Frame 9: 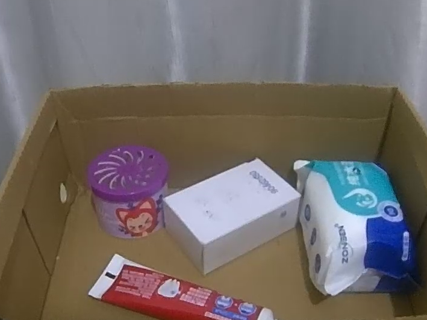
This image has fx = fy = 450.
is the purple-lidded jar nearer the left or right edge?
Left
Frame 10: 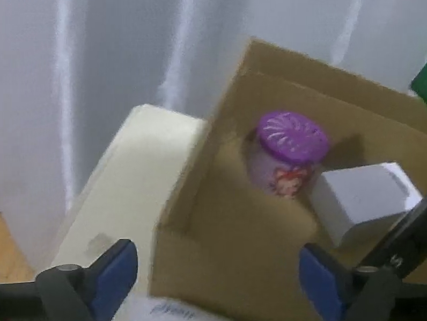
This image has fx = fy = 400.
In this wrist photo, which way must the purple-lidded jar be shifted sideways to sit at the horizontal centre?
Left
